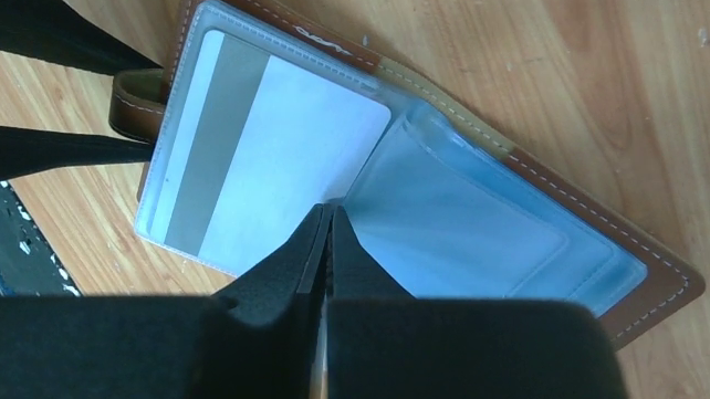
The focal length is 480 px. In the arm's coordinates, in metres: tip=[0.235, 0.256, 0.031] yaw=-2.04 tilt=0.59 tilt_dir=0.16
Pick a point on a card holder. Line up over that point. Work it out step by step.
Card holder: at (669, 287)
Where the gripper would land: (344, 197)
Gap right in the picture ≈ 0.096 m
Gap up in the picture ≈ -0.005 m
Picture right, in the arm's axes = (cos(yaw), sin(yaw)) = (cos(-2.04), sin(-2.04)) = (-0.452, -0.892)
Picture up, in the arm's axes = (-sin(yaw), cos(yaw)) = (0.892, -0.452)
Move = gap right × picture right + gap up × picture up = 0.096 × (-0.452, -0.892) + (-0.005) × (0.892, -0.452) = (-0.048, -0.083) m
New position = tip + move = (0.235, 0.256) + (-0.048, -0.083) = (0.187, 0.173) m
Length of the move = √((-0.048)² + (-0.083)²) = 0.096 m
Lined up before the move (within 0.02 m)? 0.096 ≥ 0.02, so no
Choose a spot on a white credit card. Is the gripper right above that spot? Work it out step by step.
White credit card: at (264, 145)
Where the gripper would land: (344, 197)
Gap right in the picture ≈ -0.018 m
Gap up in the picture ≈ 0.024 m
Picture right, in the arm's axes = (cos(yaw), sin(yaw)) = (cos(-2.04), sin(-2.04)) = (-0.452, -0.892)
Picture up, in the arm's axes = (-sin(yaw), cos(yaw)) = (0.892, -0.452)
Move = gap right × picture right + gap up × picture up = -0.018 × (-0.452, -0.892) + 0.024 × (0.892, -0.452) = (0.030, 0.005) m
New position = tip + move = (0.235, 0.256) + (0.030, 0.005) = (0.265, 0.261) m
Length of the move = √(0.030² + 0.005²) = 0.030 m
Lined up (within 0.02 m)? 0.030 ≥ 0.02, so no
